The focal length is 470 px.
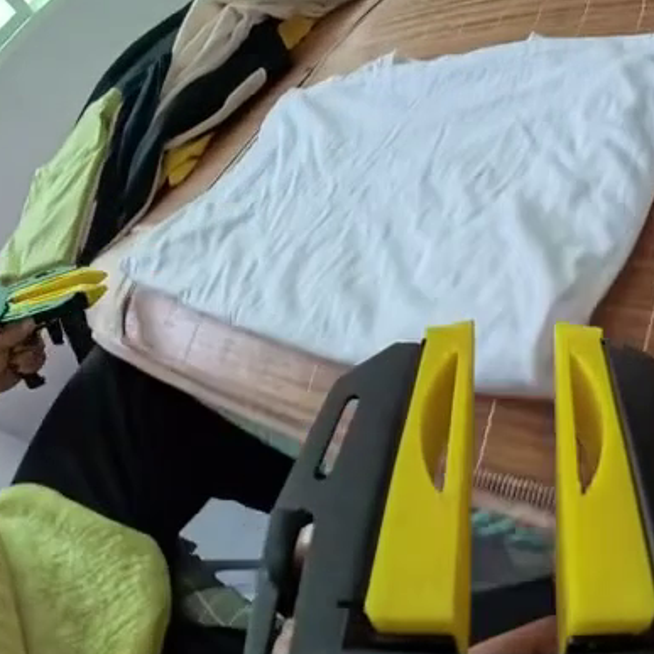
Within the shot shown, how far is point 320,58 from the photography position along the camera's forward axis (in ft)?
2.35

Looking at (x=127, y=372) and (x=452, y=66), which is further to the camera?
(x=127, y=372)

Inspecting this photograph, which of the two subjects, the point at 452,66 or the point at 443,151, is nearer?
the point at 443,151

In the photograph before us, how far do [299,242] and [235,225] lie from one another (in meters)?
0.13

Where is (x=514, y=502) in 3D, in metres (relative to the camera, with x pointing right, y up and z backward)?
(0.078, -0.078, -0.187)

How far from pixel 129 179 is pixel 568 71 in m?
0.71

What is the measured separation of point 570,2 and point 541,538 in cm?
54.5

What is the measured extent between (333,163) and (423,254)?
22.3 centimetres

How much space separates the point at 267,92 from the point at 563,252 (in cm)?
69.2

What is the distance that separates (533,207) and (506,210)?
1.8 centimetres

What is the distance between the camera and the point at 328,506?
0.08 metres

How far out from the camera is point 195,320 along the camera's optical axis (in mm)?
424

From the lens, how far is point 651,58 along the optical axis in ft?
0.91

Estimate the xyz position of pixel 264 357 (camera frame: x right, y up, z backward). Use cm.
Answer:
(-4.5, -2.0, -34.2)

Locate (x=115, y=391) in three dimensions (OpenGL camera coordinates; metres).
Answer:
(-0.242, -0.066, -0.527)

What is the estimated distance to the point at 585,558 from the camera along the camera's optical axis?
56 millimetres

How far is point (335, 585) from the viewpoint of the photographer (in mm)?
65

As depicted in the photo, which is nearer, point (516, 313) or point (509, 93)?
point (516, 313)

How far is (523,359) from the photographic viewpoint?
18.9 centimetres

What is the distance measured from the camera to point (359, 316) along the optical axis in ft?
0.92

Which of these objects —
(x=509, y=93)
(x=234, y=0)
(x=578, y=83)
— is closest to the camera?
(x=578, y=83)

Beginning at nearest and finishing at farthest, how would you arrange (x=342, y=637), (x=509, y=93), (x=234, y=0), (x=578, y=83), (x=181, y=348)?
(x=342, y=637), (x=578, y=83), (x=509, y=93), (x=181, y=348), (x=234, y=0)

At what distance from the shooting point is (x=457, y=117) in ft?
1.28
